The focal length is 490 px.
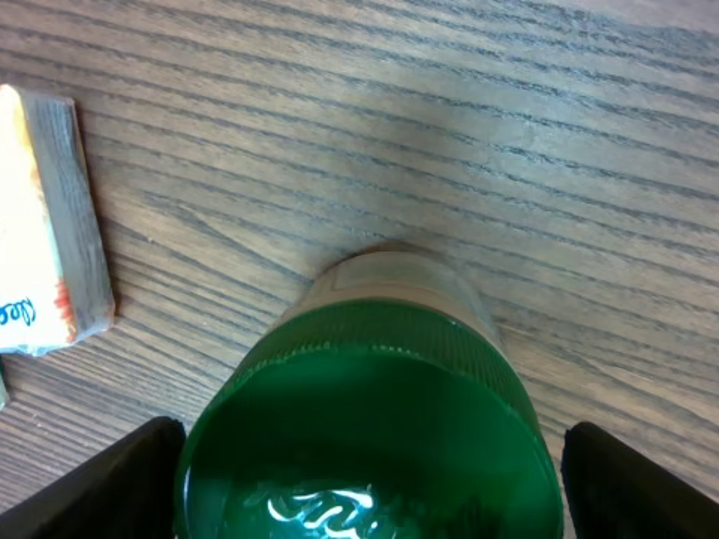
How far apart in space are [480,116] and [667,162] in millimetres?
58

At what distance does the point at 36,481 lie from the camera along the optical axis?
0.624 feet

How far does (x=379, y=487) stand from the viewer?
76 millimetres

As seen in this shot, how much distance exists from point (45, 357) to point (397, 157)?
14.4cm

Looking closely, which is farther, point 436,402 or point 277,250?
point 277,250

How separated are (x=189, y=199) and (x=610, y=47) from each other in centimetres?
13.7

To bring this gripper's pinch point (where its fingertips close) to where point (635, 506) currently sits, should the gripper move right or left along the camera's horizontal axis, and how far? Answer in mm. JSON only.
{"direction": "right", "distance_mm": 35}

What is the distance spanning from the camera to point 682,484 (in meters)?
0.066

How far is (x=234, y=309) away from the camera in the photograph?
0.546ft

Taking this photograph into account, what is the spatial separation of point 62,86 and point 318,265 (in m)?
0.100

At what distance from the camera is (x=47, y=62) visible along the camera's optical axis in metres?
0.158

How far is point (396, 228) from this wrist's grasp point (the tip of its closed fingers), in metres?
0.076

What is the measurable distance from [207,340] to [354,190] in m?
0.072

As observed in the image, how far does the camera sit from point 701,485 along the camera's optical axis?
0.514 ft

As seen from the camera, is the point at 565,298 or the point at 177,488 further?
the point at 565,298

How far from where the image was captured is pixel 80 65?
0.157m

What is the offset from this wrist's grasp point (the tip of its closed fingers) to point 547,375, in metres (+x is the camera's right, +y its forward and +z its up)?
(0.057, 0.062, 0.000)

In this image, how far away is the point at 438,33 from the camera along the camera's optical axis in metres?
0.141

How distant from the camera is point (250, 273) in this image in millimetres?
163

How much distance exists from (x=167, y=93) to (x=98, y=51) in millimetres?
25

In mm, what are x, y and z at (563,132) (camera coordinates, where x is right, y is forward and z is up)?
(61, 142, 41)

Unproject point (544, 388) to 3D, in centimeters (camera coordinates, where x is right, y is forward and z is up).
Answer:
(6.1, 15.7, -3.9)

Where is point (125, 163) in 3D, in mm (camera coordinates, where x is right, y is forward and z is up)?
(-76, 161, 34)

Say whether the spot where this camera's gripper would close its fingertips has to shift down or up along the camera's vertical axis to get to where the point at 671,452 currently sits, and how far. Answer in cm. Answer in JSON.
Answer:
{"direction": "down", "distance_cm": 2.7}

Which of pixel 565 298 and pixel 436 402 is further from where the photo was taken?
pixel 565 298
